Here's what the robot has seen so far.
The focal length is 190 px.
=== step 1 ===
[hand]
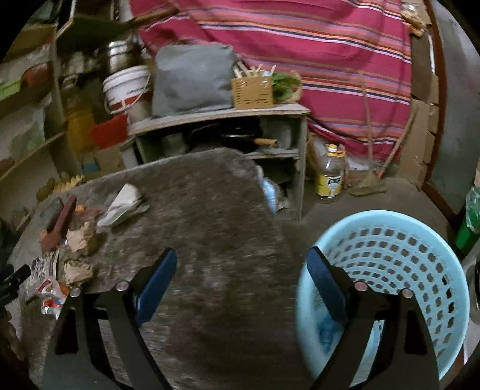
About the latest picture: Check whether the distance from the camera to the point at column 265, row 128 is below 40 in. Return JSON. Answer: {"estimate": true}
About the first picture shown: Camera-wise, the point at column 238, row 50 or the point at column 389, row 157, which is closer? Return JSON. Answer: {"estimate": "point at column 238, row 50"}
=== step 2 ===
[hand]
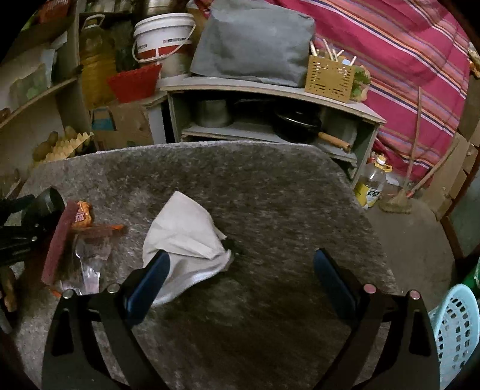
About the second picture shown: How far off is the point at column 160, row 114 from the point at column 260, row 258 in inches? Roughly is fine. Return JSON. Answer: {"estimate_in": 25}
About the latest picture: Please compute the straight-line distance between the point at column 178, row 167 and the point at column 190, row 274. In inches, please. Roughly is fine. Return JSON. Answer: {"estimate_in": 7}
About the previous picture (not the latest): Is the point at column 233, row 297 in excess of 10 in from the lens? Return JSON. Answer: {"estimate": false}
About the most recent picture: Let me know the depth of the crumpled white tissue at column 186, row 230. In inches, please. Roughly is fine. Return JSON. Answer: {"estimate_in": 6}
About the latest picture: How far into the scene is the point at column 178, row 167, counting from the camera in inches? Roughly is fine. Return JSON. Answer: {"estimate_in": 10}
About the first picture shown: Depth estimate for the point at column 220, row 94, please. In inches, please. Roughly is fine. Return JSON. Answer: {"estimate_in": 27}
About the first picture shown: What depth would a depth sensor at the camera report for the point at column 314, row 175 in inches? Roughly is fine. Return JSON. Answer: {"estimate_in": 41}
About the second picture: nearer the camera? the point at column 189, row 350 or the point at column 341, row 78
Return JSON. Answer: {"estimate": "point at column 189, row 350"}
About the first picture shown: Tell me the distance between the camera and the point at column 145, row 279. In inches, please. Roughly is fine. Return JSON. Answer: {"estimate_in": 3}
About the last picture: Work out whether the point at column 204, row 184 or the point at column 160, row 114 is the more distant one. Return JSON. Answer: {"estimate": "point at column 160, row 114"}
